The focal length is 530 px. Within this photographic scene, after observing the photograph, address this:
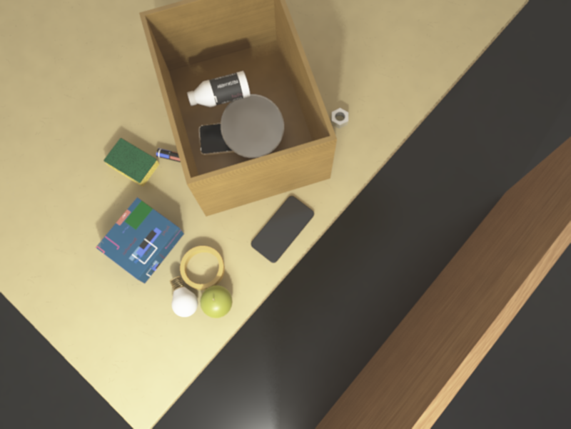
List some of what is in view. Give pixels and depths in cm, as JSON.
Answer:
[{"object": "box", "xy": [140, 240], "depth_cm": 114.9}, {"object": "bowl", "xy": [252, 126], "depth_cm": 125.3}]

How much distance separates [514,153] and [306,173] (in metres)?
1.438

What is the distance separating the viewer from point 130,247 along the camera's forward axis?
1.145 m

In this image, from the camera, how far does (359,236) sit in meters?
2.165

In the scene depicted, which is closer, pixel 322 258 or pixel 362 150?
pixel 362 150

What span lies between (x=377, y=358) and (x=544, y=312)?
2.375 feet

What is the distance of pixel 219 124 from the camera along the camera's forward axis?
4.179 feet

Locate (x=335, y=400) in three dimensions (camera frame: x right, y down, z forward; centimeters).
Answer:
(18.8, 69.0, 199.2)

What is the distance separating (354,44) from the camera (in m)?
1.339

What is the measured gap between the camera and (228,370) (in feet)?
6.661

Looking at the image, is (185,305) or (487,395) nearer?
(185,305)

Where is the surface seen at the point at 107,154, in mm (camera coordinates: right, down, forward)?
(-412, -138, 1237)

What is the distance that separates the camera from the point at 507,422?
1957mm

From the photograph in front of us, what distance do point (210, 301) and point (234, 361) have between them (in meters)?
1.009

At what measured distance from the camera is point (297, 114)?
4.218 ft

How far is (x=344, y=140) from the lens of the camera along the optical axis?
4.156ft

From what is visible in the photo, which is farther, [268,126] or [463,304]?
[268,126]

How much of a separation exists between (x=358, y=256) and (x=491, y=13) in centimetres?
106.3
